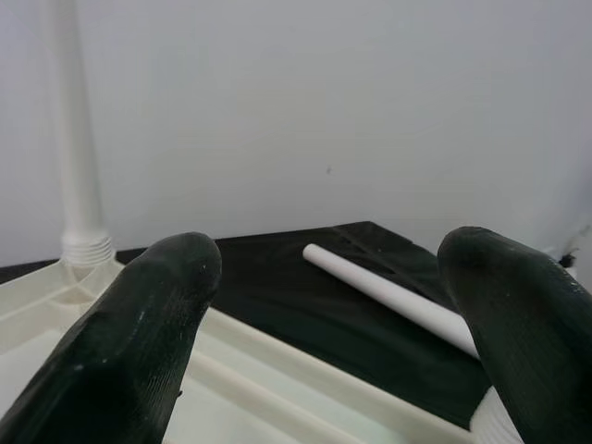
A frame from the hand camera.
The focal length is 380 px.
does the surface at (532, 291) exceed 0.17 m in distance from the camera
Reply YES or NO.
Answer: NO
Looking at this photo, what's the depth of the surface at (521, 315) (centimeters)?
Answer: That's 7.1 cm.
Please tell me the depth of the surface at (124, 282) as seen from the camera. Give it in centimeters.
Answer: The camera is 6.8 cm from the surface at (124, 282).
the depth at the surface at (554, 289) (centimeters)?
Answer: It's 6.7 cm away.
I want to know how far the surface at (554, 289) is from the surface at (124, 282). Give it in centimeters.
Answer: That's roughly 7.8 cm.
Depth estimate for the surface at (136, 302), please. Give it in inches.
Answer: The depth is 2.5 in.
